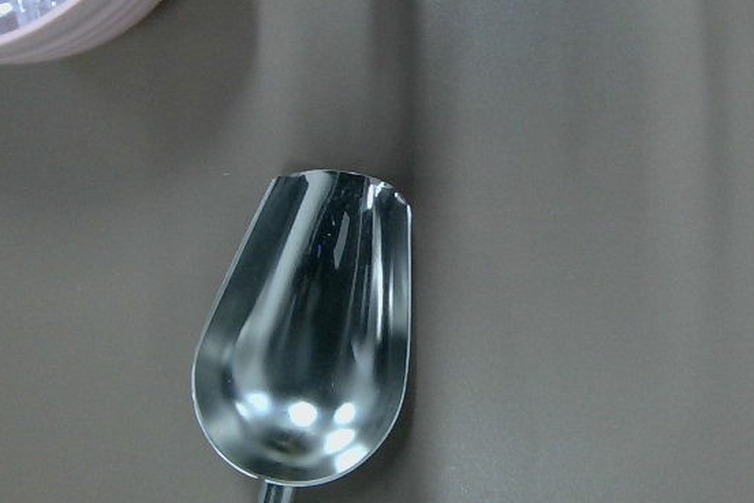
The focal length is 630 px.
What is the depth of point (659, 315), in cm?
31.2
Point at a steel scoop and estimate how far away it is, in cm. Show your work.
Location: (301, 364)
Endpoints: (193, 367), (406, 373)
Size in the image = sqrt((406 - 193)^2 + (373 - 367)^2) = 213 px
Real size: about 10.1 cm
Depth = focal length * real size / size in the image = 630 * 10.1 / 213 = 29.9 cm
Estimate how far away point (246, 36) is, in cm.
33.0
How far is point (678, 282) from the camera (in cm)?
31.1
